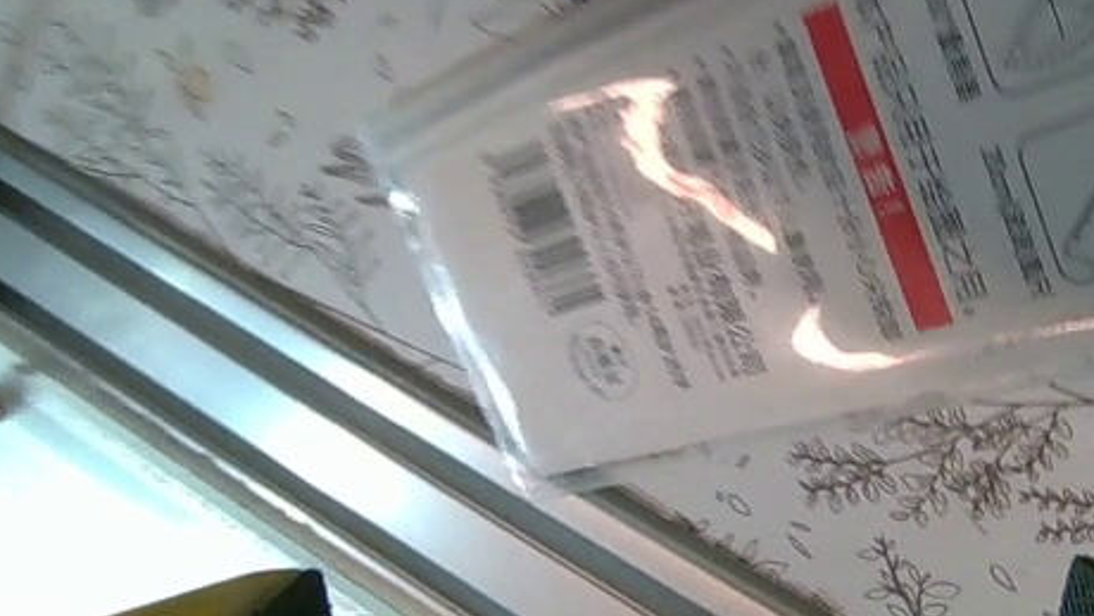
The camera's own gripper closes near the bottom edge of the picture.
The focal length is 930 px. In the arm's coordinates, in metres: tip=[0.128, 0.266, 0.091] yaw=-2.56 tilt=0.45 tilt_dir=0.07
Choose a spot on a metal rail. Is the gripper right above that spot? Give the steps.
Metal rail: pixel (272, 422)
Going straight down, the gripper lands at: (857, 373)
Gap right in the image ≈ -0.146 m
Gap up in the image ≈ -0.033 m
Image right, in the arm's axes = (cos(yaw), sin(yaw)) = (cos(-2.56), sin(-2.56)) = (-0.836, -0.549)
Image up, in the arm's axes = (-sin(yaw), cos(yaw)) = (0.549, -0.836)
Move = gap right · image right + gap up · image up = -0.146 · (-0.836, -0.549) + (-0.033) · (0.549, -0.836) = (0.104, 0.108) m
Target = tip + move = (0.128, 0.266) + (0.104, 0.108) = (0.232, 0.374) m
Length of the move = √(0.104² + 0.108²) = 0.150 m
Lined up (within 0.02 m)? 0.150 ≥ 0.02, so no
